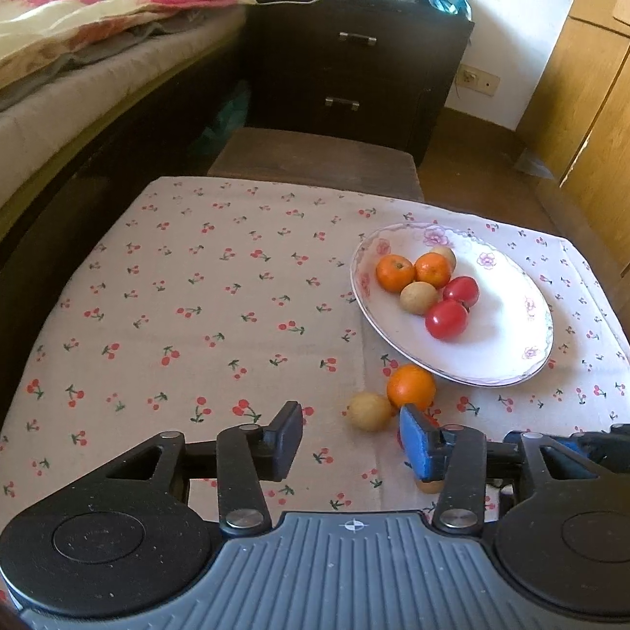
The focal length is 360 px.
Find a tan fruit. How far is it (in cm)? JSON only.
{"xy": [370, 411], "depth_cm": 22.2}
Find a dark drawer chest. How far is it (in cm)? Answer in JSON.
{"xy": [355, 73], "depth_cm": 77.9}
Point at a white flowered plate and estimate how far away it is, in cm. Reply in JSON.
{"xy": [510, 349], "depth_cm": 29.2}
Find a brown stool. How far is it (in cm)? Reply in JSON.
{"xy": [316, 155], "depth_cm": 45.6}
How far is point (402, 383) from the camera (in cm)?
23.3
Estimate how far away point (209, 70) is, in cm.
52.3
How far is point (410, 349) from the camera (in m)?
0.277
